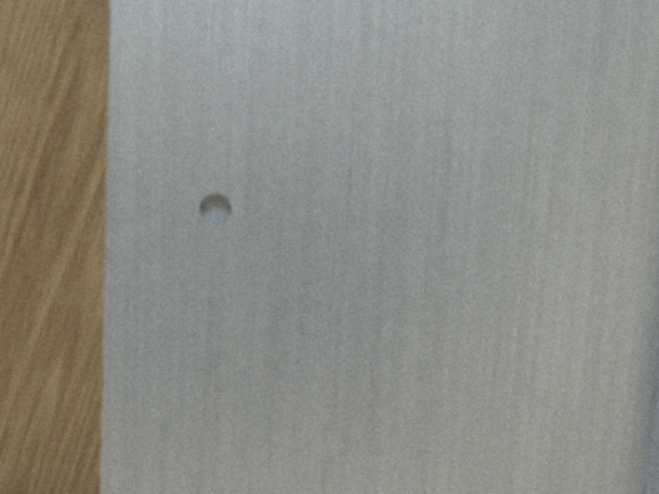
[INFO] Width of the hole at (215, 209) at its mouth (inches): 0.2
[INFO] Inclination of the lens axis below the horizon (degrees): 77
